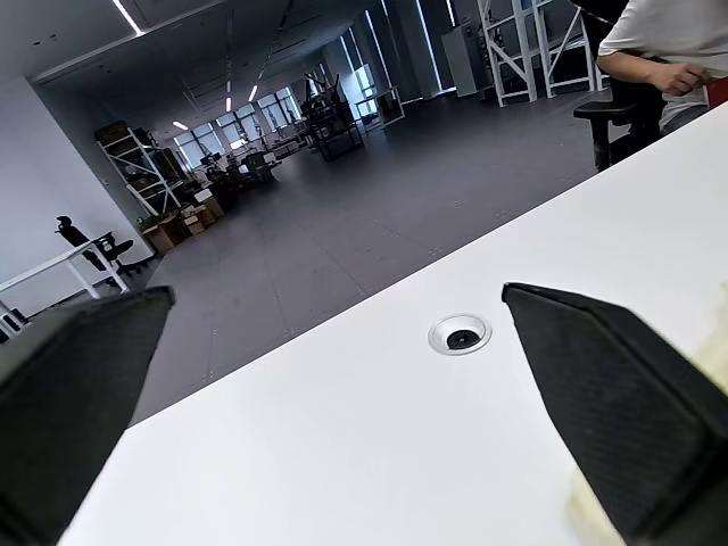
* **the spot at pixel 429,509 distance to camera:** 9.2 inches
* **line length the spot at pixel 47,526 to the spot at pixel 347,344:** 15.1 inches
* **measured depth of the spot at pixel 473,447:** 10.2 inches
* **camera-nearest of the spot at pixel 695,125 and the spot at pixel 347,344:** The spot at pixel 347,344
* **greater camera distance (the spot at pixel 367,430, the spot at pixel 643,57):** The spot at pixel 643,57
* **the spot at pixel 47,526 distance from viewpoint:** 2.1 inches
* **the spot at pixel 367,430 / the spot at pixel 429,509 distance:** 3.5 inches
